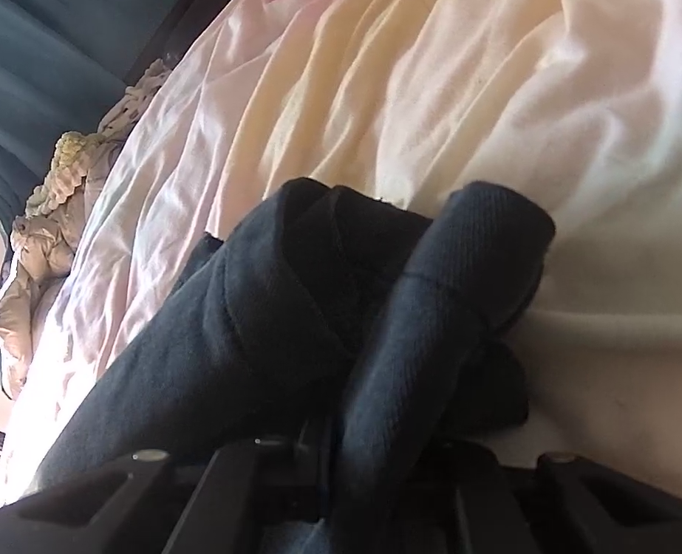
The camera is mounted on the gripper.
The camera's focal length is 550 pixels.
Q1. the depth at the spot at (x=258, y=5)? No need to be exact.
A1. 0.44 metres

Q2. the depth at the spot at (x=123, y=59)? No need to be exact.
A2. 1.45 metres

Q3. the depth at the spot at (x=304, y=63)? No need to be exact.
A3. 0.33 metres

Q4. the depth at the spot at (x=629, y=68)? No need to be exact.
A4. 0.14 metres

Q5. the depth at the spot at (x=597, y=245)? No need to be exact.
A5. 0.13 metres

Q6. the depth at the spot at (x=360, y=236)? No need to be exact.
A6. 0.12 metres

